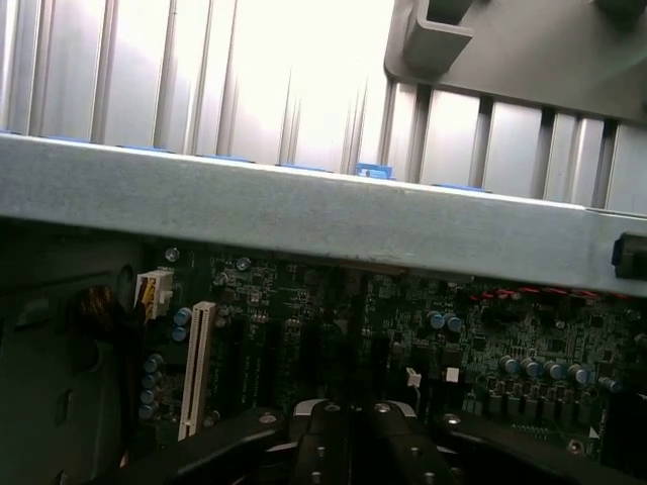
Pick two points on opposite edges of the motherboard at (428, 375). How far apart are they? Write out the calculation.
Real size ≈ 27.6 cm
Edges: (146, 350), (614, 393)
Size in pixels = √((614 − 146)² + (393 − 350)²) = 470 px
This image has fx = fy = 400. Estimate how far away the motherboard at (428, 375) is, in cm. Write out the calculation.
Depth = focal length × real size ÷ size in pixels = 400 × 27.6 ÷ 470 = 23.5 cm
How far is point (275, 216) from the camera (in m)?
0.080
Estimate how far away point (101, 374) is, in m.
0.202
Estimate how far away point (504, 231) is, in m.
0.079
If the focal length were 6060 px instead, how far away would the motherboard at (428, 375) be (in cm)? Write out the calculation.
Depth = focal length × real size ÷ size in pixels = 6060 × 27.6 ÷ 470 = 355.9 cm
